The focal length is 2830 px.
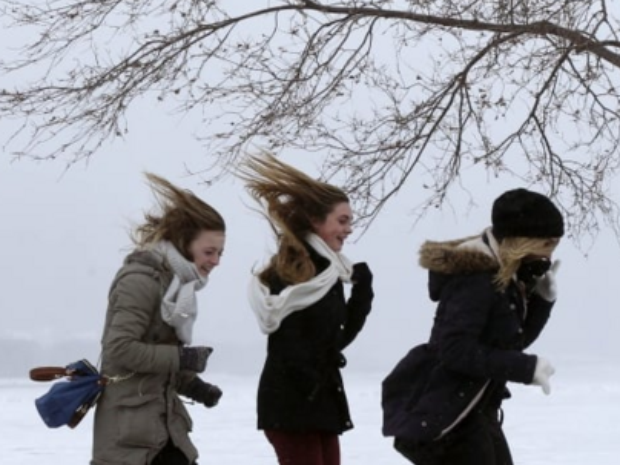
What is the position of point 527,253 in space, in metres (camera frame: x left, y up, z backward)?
(-0.94, -0.09, -12.28)

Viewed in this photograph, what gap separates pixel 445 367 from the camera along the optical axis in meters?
12.1

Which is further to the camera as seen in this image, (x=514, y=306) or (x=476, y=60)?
(x=476, y=60)

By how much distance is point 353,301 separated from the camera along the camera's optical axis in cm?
1306

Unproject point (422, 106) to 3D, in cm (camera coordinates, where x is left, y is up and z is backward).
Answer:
(-85, 95, -2137)

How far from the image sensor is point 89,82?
2042cm

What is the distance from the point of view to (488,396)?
40.3 feet

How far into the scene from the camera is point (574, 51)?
1966 centimetres

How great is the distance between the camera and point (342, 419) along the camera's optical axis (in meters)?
12.8

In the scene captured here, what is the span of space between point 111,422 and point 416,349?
1.43 m

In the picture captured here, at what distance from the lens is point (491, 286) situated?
12147mm

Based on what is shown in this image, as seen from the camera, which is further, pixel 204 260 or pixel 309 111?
pixel 309 111

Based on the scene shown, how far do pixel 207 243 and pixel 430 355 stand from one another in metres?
1.32

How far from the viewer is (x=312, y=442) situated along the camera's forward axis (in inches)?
499

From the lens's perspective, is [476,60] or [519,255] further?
[476,60]

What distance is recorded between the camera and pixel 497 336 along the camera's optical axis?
40.0 feet

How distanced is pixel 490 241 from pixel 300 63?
842 cm

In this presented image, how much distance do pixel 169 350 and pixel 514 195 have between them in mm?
1698

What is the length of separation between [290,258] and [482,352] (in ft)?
4.42

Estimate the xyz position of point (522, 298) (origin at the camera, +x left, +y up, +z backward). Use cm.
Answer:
(-94, -29, -1260)

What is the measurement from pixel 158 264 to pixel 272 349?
0.65 metres
